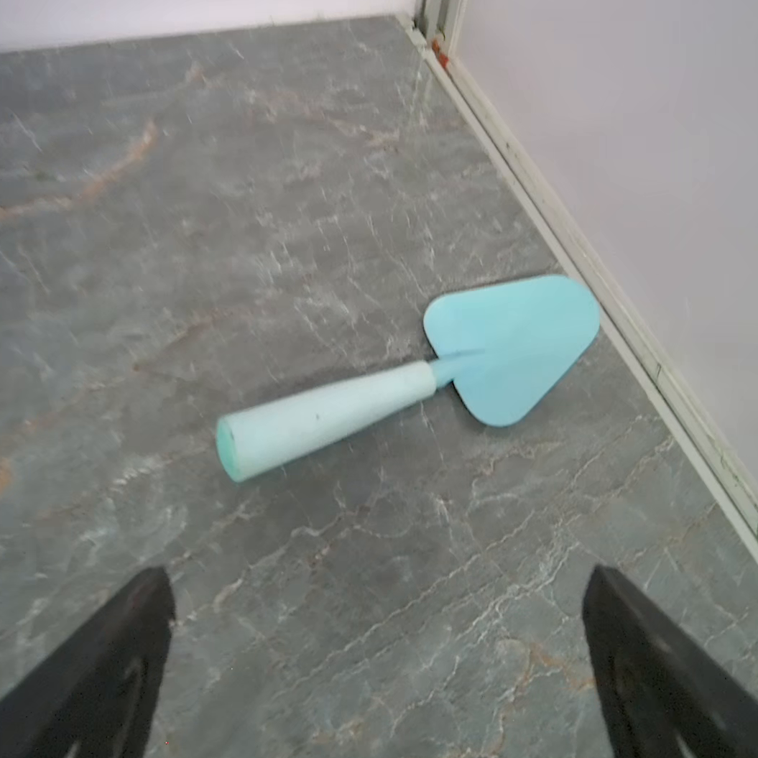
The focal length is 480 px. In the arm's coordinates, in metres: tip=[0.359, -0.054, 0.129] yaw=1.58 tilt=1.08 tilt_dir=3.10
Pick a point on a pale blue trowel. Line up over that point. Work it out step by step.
Pale blue trowel: at (412, 368)
Where the gripper would land: (351, 644)
Error right in the picture ≈ 0.026 m
Error up in the picture ≈ 0.109 m
Picture right, in the arm's axes = (cos(yaw), sin(yaw)) = (cos(1.58), sin(1.58)) = (-0.009, 1.000)
Picture up, in the arm's axes = (-sin(yaw), cos(yaw)) = (-1.000, -0.009)
Move = error right · picture right + error up · picture up = 0.026 · (-0.009, 1.000) + 0.109 · (-1.000, -0.009) = (-0.109, 0.025) m
Goal = tip + move = (0.359, -0.054) + (-0.109, 0.025) = (0.250, -0.029) m
Distance to move = √((-0.109)² + 0.025²) = 0.112 m
Lined up to begin with (within 0.02 m)? 0.112 ≥ 0.02, so no
